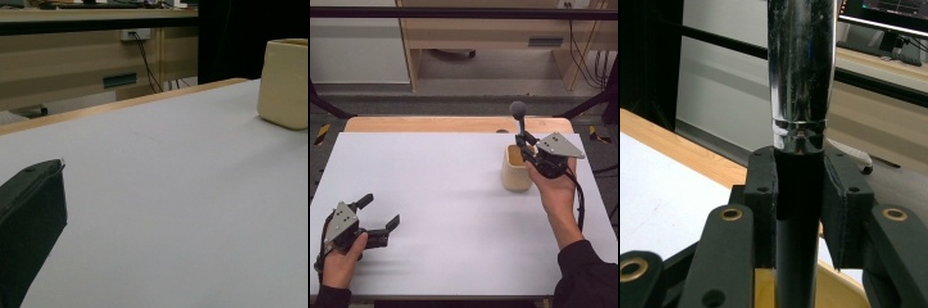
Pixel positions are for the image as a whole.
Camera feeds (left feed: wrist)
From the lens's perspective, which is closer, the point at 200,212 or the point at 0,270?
the point at 0,270

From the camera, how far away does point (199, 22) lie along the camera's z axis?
1.424 metres

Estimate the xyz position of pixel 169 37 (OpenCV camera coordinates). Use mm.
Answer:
(94, -675, 1613)

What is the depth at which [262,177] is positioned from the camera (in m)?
0.276

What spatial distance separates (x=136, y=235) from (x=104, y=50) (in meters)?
1.403

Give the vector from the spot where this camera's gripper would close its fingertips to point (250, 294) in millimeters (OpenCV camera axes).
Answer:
(45, 77, 52)

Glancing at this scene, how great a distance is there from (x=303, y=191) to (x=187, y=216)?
0.380ft

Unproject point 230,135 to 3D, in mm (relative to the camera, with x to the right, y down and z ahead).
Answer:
(101, -25, 366)

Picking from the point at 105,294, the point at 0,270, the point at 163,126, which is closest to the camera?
the point at 0,270

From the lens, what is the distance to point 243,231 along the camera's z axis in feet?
0.692

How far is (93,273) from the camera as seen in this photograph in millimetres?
180

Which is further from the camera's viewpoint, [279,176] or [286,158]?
[286,158]

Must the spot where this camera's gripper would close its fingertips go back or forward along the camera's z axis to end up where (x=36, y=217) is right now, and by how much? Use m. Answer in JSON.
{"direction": "back", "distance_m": 0.036}

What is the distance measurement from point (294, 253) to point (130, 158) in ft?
0.611

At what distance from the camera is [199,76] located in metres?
1.582

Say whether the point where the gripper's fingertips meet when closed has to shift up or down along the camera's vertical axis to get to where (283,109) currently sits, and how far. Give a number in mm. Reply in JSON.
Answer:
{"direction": "up", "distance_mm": 68}

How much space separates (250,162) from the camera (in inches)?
11.93

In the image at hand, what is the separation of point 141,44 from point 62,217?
158.7 centimetres

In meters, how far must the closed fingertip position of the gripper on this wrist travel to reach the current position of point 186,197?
0.142

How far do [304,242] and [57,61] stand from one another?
1388 mm

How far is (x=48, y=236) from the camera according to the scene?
0.277ft

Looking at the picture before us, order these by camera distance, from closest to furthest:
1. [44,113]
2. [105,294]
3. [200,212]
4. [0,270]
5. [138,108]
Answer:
[0,270] < [105,294] < [200,212] < [138,108] < [44,113]

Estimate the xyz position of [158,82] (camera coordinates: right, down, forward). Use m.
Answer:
(0.028, -0.437, 1.708)

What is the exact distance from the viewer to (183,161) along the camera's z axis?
0.306 meters

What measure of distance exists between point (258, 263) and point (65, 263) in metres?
0.129

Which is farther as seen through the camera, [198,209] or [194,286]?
[198,209]

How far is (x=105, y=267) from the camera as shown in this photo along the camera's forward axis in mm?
184
